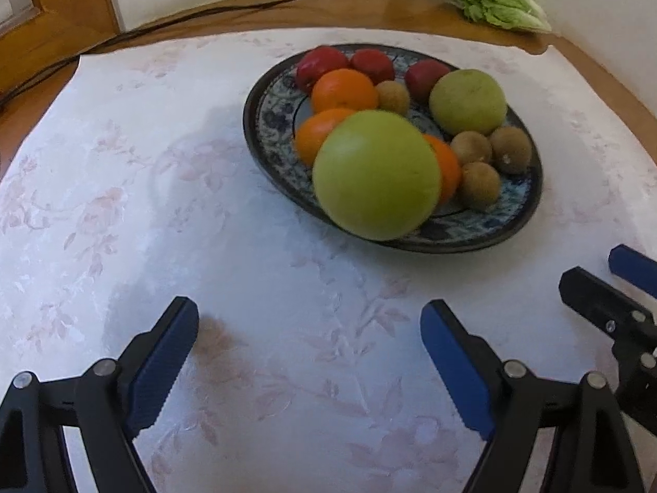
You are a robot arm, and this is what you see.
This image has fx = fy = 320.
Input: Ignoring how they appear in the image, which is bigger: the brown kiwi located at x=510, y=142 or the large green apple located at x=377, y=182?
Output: the large green apple
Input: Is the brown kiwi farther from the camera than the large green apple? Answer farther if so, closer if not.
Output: farther
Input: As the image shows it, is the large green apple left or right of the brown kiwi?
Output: left
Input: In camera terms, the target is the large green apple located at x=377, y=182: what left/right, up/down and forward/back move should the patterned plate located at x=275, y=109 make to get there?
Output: 0.039 m to the right, 0.052 m down and 0.086 m back
